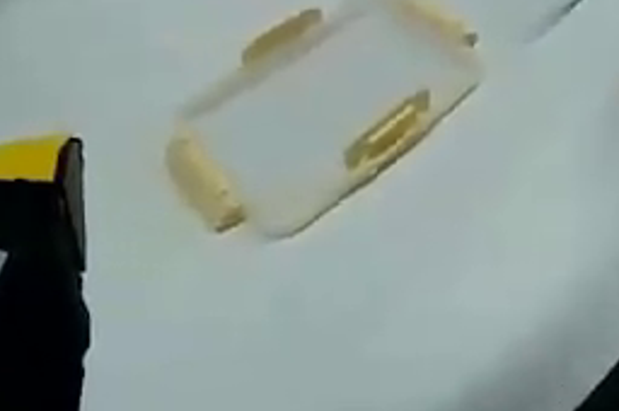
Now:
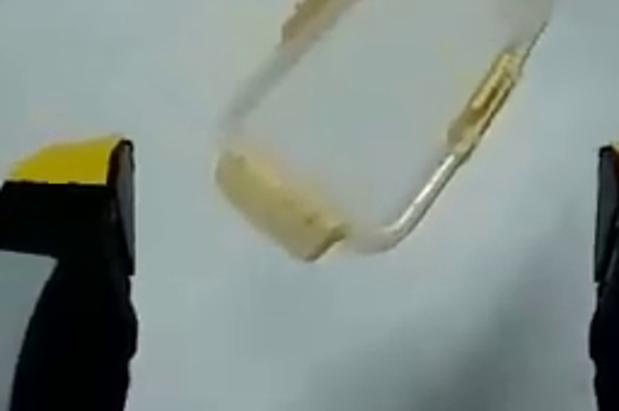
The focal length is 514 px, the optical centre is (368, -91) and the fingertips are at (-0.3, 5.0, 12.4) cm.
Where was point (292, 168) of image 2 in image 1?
[216, 157]
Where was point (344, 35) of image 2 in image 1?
[296, 69]
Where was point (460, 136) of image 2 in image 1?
[357, 162]
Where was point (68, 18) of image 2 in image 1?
[85, 17]
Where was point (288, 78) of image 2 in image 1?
[246, 95]
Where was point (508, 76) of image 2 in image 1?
[415, 124]
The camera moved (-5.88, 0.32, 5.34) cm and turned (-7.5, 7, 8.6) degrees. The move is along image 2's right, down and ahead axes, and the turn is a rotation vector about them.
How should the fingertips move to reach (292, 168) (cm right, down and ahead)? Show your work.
Match in image 1: (216, 157)
Lens distortion: large, but it has little effect on this depth
Corrected for the turn = (216, 157) rotated by (7.5, -7, -8.6) degrees = (190, 110)
Shift in x = 190 - 292 = -102 px
Pixels from centre = 190 - 368 = -178 px
Depth = (focal length × move right - pixels from centre × move ahead) / shift = (514 × (-5.88) - (-178) × 5.34) / (-102) = (-3022.32 - (-950.52)) / (-102) = -2071.8 / (-102) = 20.3 cm
Right of the camera ≈ -3.3 cm
Down from the camera ≈ 11.3 cm
From the fingertips = (right, down, depth) - fingertips = (-3.3, 11.3, 20.3) - (-0.3, 5.0, 12.4) = (-3.0, 6.3, 7.9) cm
If I closed now, would that point be between the fingertips? no
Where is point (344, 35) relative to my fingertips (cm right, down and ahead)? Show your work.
Match in image 1: (296, 69)
Lens distortion: small
Corrected for the turn = (296, 69) rotated by (7.5, -7, -8.6) degrees = (254, 14)
Shift in x = 254 - 344 = -90 px
Pixels from centre = 254 - 368 = -114 px
Depth = (focal length × move right - pixels from centre × move ahead) / shift = (514 × (-5.88) - (-114) × 5.34) / (-90) = (-3022.32 - (-608.76)) / (-90) = -2413.56 / (-90) = 26.8 cm
Right of the camera = (x - centre x) × depth / focal length = (344 - 368) × 26.8 / 514 = -1.3 cm
Down from the camera = (y - centre y) × depth / focal length = (35 - (-91)) × 26.8 / 514 = 6.6 cm
From the fingertips = (right, down, depth) - fingertips = (-1.3, 6.6, 26.8) - (-0.3, 5.0, 12.4) = (-1.0, 1.6, 14.4) cm
If I closed now, would that point be between the fingertips? no
